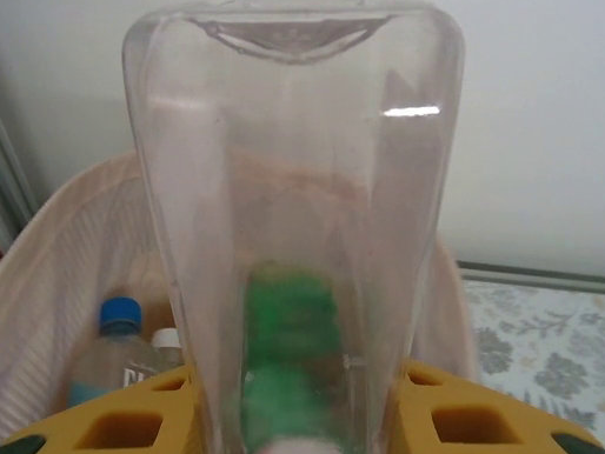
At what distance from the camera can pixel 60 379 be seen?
0.993ft

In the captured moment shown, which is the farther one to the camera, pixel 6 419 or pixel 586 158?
pixel 586 158

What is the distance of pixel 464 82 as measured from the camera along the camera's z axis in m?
0.47

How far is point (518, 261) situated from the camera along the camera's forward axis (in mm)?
710

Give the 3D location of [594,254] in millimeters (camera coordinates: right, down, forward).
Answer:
(431, 41, 695)

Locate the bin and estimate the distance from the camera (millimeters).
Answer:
(45, 271), 262 millimeters

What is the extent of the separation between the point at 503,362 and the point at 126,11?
0.58 m

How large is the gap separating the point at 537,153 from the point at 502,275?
20.6cm

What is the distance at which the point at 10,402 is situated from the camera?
9.60 inches

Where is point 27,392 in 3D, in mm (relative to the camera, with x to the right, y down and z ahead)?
(-158, 95, 262)

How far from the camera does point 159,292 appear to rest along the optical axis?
1.261 feet

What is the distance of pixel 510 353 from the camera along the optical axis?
592 mm

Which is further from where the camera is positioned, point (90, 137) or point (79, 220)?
point (90, 137)

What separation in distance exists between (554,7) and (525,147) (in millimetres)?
166

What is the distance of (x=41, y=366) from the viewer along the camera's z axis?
27.6 centimetres

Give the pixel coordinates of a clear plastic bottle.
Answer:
[292,199]

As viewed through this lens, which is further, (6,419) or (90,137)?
(90,137)

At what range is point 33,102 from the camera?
50.1cm

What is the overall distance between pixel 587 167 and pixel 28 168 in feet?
2.25
